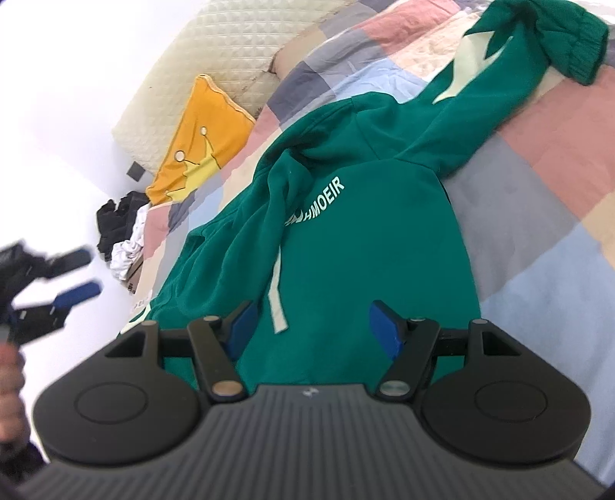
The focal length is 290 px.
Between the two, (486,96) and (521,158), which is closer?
(521,158)

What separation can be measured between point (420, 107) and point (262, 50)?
2.585 feet

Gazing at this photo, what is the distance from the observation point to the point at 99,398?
4.2cm

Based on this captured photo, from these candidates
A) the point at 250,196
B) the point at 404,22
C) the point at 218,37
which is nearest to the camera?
the point at 250,196

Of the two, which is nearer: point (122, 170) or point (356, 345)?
point (356, 345)

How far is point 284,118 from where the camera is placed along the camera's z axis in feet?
2.352

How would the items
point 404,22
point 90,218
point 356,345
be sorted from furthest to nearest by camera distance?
point 90,218 → point 404,22 → point 356,345

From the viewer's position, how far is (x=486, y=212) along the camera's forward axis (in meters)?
0.232

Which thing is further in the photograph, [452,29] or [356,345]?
[452,29]

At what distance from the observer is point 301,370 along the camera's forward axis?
247 mm

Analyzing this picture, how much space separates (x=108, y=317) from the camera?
3.820 feet

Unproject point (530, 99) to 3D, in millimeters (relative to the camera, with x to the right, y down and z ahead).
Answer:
(278, -176, 250)

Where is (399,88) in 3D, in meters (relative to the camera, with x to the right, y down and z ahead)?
(0.169, -0.287, 0.476)

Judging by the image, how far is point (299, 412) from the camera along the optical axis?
0.161 feet

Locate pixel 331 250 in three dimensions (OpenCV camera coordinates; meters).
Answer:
(0.021, 0.014, 0.311)

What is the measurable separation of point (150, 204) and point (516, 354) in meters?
1.535

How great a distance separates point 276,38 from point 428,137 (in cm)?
87.5

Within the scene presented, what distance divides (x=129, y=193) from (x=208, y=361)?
68.60 inches

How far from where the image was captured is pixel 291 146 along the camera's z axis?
42.9 centimetres

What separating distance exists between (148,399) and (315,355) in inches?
8.63

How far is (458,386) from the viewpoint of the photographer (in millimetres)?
52

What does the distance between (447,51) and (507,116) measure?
0.299m

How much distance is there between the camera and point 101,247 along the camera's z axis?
3.989ft
